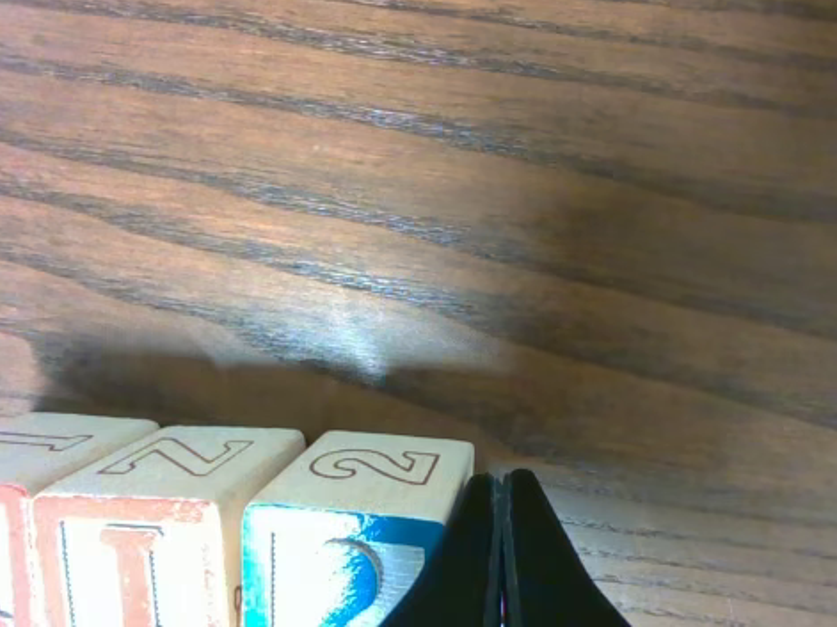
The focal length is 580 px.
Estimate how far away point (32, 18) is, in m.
0.105
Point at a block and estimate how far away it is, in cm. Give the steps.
Pixel: (343, 523)
Endpoints: (244, 529), (443, 529)
Apparent size = 443 - 244 = 199 px
Real size ≈ 2.8 cm
Distance from the camera = focal length * real size / apparent size = 580 * 2.8 / 199 = 8.2 cm
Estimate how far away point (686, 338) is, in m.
0.102
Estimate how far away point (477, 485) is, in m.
0.088
